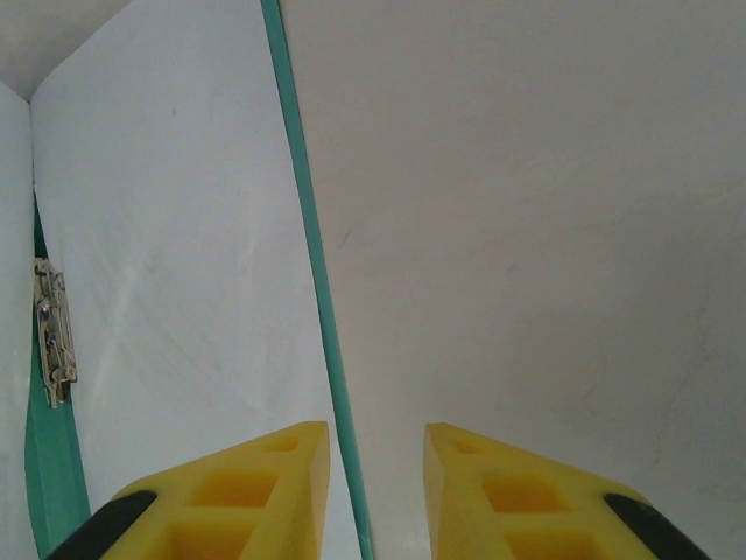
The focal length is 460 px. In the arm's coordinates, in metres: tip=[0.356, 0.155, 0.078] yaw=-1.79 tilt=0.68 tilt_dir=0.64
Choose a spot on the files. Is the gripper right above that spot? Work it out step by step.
Files: at (176, 293)
Going straight down, the gripper lands at: (478, 378)
Gap right in the image ≈ -0.153 m
Gap up in the image ≈ 0.022 m
Image right, in the arm's axes = (cos(yaw), sin(yaw)) = (cos(-1.79), sin(-1.79)) = (-0.217, -0.976)
Image up, in the arm's axes = (-sin(yaw), cos(yaw)) = (0.976, -0.217)
Move = gap right * image right + gap up * image up = -0.153 * (-0.217, -0.976) + 0.022 * (0.976, -0.217) = (0.055, 0.145) m
Target = tip + move = (0.356, 0.155) + (0.055, 0.145) = (0.411, 0.300) m
Distance to move = sqrt(0.055^2 + 0.145^2) = 0.155 m
Lined up (within 0.02 m)? 0.155 >= 0.02, so no
